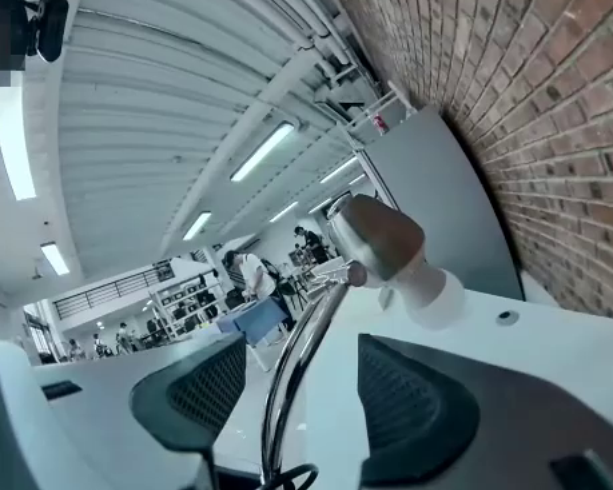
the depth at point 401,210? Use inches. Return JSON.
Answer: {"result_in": 46.3}
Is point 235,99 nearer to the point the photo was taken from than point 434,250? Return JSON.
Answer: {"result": false}
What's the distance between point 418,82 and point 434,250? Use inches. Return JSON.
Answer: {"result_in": 43.6}
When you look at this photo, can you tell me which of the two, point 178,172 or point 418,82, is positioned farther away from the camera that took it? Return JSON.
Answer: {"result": "point 178,172"}
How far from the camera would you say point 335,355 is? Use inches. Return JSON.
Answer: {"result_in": 26.1}
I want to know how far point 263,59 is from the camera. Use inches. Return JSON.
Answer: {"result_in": 60.1}
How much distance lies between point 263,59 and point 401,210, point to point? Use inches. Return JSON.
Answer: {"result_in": 76.3}
